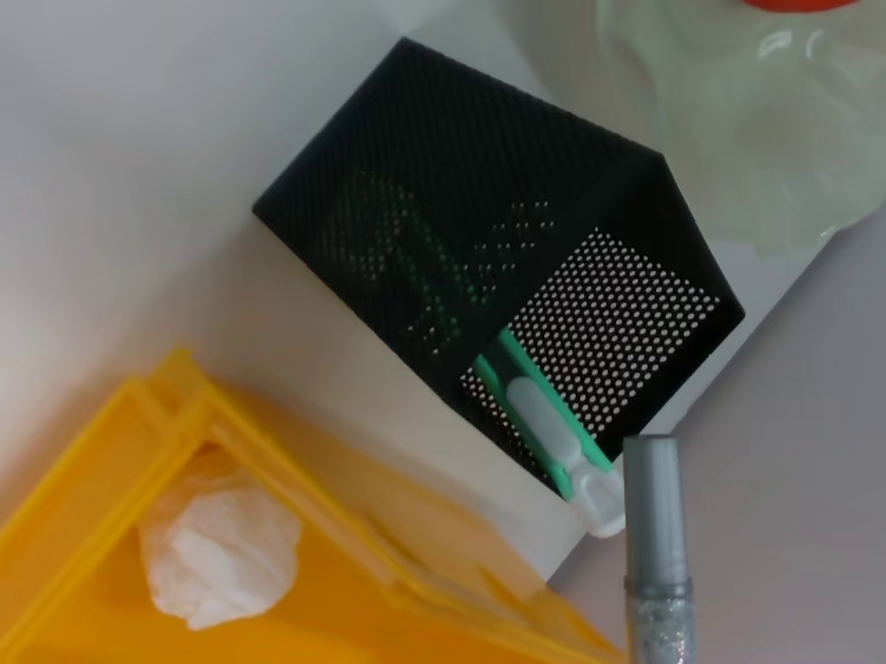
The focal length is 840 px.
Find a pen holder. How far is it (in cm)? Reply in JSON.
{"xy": [456, 278], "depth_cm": 19.3}
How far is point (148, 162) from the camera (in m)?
0.233
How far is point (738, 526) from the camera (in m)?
0.418
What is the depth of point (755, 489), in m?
0.420
